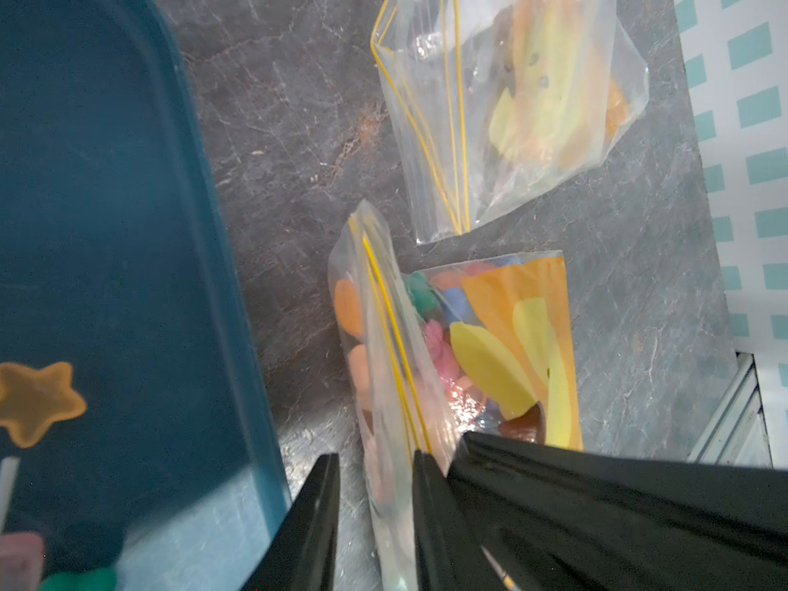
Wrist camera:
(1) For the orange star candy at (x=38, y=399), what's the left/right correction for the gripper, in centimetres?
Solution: 9.2 cm left
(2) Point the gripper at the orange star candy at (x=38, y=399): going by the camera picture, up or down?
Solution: Up
